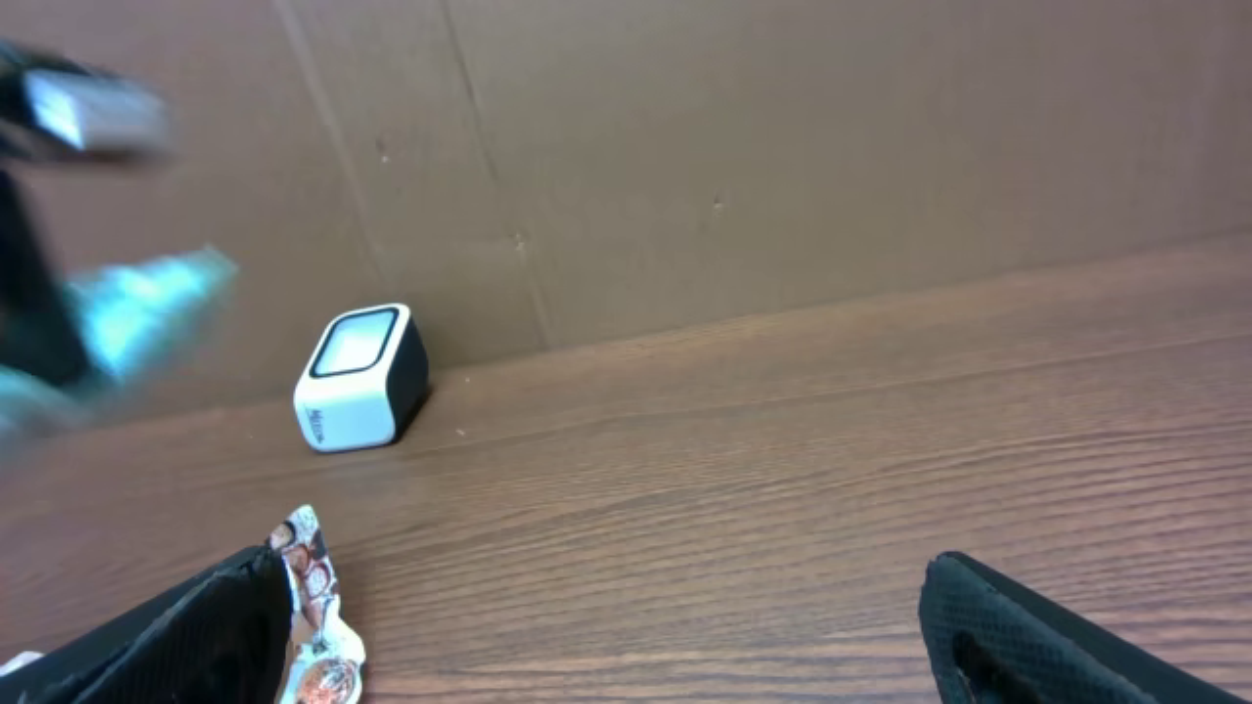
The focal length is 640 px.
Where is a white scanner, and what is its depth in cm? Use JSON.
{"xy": [360, 376], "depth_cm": 53.7}
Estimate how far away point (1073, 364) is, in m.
0.43
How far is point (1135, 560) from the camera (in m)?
0.29
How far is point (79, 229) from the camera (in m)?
0.65
